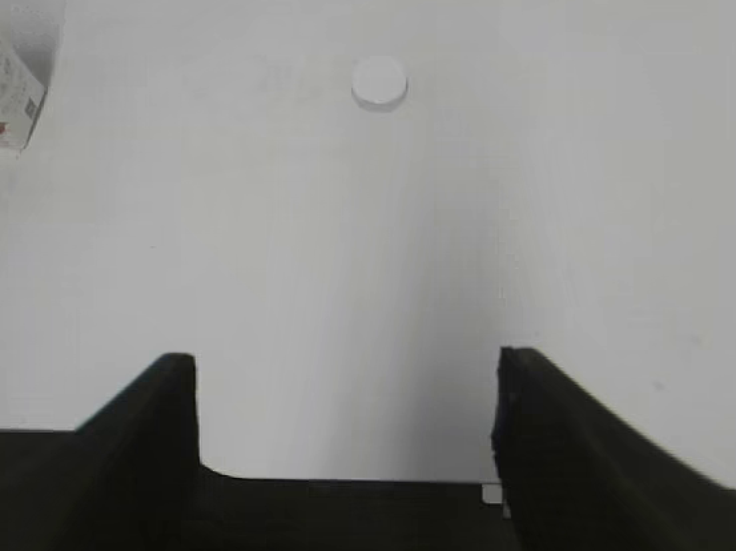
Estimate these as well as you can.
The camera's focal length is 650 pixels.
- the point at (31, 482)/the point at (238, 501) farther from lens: point at (238, 501)
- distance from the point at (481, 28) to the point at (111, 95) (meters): 0.274
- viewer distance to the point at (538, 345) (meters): 0.396
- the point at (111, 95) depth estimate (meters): 0.471
